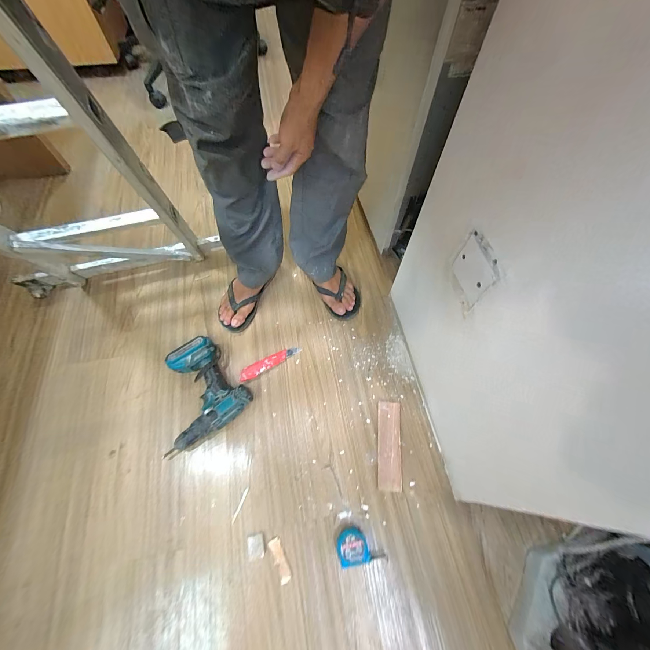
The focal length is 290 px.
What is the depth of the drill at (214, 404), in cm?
70.1
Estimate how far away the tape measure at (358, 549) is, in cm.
59.3
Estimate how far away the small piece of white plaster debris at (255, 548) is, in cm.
59.6
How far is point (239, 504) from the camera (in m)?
0.630
